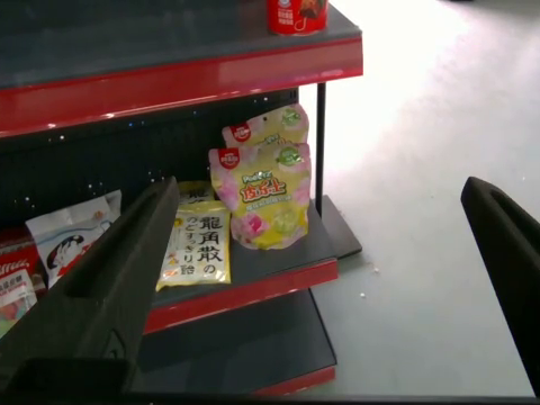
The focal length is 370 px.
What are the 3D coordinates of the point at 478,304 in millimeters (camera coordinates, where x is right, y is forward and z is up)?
(708, 1207, -345)

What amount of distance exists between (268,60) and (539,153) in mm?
1854

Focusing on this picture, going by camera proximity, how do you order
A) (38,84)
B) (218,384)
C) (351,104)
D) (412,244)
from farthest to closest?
(351,104) > (412,244) > (218,384) > (38,84)

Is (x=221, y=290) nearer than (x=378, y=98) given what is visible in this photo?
Yes

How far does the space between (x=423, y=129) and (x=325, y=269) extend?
1331 mm

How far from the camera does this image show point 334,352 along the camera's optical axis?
107.8 cm

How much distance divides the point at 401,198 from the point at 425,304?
48.5cm

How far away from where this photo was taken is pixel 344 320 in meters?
1.207

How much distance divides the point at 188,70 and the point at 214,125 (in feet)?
1.438

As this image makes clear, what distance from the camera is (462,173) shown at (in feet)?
5.303

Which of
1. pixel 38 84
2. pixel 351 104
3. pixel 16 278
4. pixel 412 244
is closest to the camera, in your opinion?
pixel 38 84

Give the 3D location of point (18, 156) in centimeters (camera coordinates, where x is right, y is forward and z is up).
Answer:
(-48.6, 73.7, 8.9)

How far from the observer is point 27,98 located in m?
0.351

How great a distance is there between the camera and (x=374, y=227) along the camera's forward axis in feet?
4.737

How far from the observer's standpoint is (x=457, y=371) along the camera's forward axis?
3.533 feet

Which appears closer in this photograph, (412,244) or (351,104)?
(412,244)

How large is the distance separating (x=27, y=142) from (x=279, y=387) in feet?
2.786

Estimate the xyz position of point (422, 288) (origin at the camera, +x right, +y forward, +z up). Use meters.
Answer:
(0.534, 1.257, -0.300)

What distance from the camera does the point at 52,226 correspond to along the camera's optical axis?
0.733 m

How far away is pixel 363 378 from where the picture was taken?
1.089 metres

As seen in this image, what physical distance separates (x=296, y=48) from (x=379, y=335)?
1.027 meters

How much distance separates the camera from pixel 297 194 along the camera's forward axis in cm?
72.7

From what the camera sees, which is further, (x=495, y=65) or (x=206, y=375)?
(x=495, y=65)
